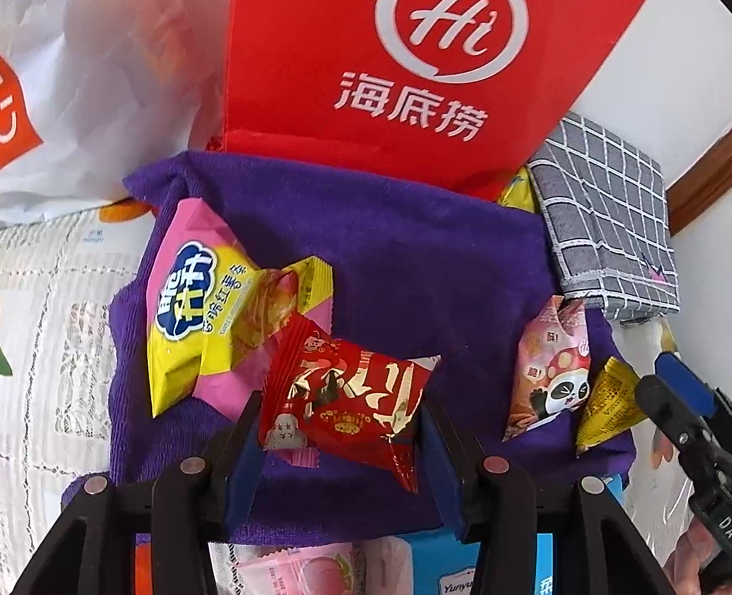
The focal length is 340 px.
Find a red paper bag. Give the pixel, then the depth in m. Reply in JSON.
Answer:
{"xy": [405, 38], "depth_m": 0.142}

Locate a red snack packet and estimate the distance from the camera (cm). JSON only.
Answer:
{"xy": [349, 405], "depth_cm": 10.2}

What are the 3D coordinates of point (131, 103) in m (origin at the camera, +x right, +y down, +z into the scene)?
(-0.127, -0.111, 0.133)

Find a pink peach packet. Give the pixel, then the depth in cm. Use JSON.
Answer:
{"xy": [310, 594], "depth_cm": 10.8}

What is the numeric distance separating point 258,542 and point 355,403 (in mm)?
75

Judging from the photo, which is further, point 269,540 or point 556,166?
point 556,166

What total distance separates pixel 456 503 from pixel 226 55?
0.711ft

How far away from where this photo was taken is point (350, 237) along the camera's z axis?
0.748ft

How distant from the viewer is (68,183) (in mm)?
142

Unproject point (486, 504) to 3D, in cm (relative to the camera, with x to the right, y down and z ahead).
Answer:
(3.0, 4.8, 6.7)

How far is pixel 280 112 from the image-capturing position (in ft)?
0.592

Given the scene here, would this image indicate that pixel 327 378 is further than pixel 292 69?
No

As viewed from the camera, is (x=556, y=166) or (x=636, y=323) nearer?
(x=556, y=166)

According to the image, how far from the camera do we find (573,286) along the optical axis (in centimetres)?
23.7

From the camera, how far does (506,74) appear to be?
162mm

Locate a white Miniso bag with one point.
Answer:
[44,65]

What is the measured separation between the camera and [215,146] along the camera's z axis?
22.5cm

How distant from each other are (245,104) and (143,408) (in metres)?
0.173

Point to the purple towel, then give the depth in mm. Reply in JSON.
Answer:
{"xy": [405, 249], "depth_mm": 239}

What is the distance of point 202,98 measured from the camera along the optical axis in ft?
0.613

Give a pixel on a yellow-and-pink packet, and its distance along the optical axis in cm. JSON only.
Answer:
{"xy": [205, 316], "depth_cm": 11.4}

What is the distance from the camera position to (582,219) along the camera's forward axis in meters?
0.250

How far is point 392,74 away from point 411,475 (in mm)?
197
